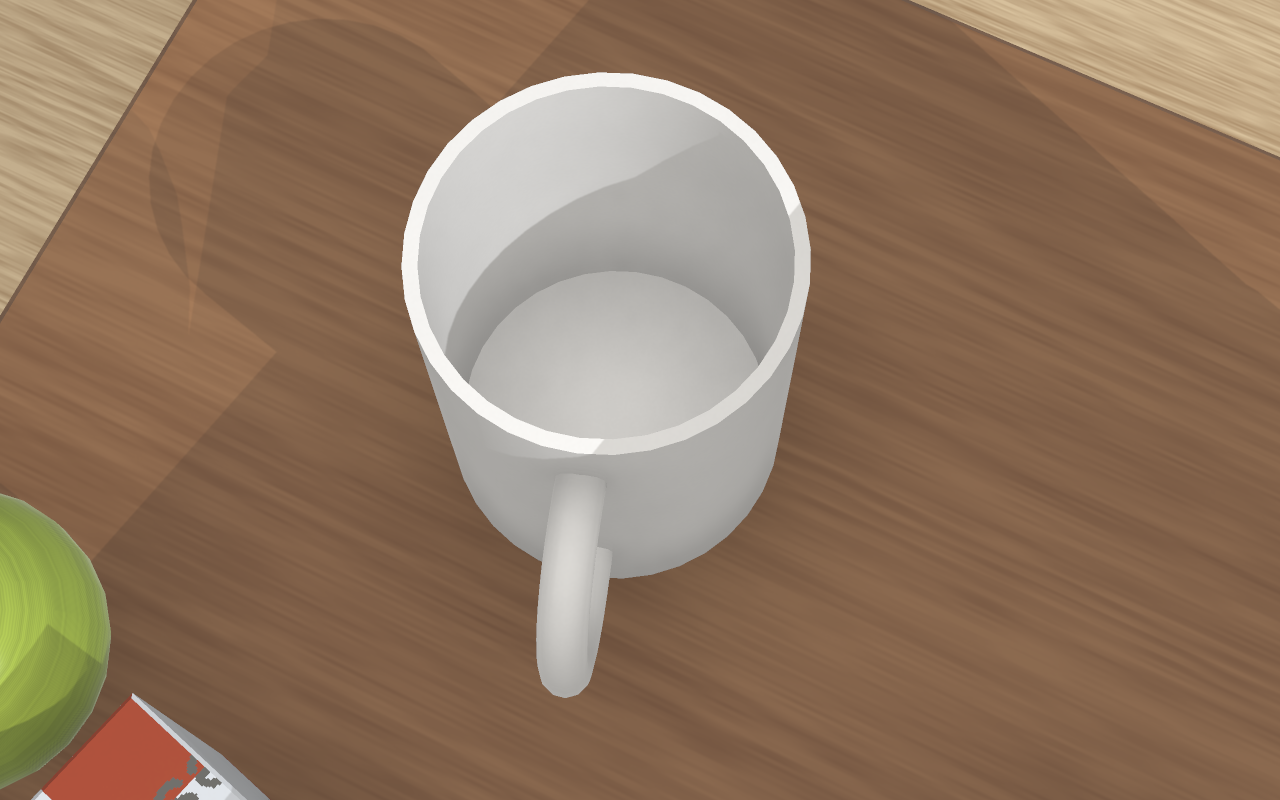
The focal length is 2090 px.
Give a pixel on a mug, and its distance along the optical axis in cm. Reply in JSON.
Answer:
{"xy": [607, 328], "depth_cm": 49.6}

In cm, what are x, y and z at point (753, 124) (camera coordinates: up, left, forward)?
(6.8, -2.8, 51.6)

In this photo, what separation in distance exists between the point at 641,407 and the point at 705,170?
0.079m

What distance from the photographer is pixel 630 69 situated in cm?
52.0

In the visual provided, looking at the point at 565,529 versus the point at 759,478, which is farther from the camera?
the point at 759,478

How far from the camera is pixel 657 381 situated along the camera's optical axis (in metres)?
0.492

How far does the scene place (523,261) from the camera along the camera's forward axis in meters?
0.475

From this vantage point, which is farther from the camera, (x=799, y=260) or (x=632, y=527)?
(x=632, y=527)

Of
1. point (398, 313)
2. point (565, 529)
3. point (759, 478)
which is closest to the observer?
point (565, 529)

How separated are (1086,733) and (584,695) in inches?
4.46

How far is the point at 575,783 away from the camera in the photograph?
1.535 feet

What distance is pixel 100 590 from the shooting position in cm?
45.0

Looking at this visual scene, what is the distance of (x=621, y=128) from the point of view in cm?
42.3

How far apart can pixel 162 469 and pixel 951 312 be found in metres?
0.191

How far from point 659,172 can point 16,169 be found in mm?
819

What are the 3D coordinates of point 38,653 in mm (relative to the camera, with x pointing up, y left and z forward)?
(-52, 123, 426)

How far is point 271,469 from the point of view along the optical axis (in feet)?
1.608

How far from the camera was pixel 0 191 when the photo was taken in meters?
1.170
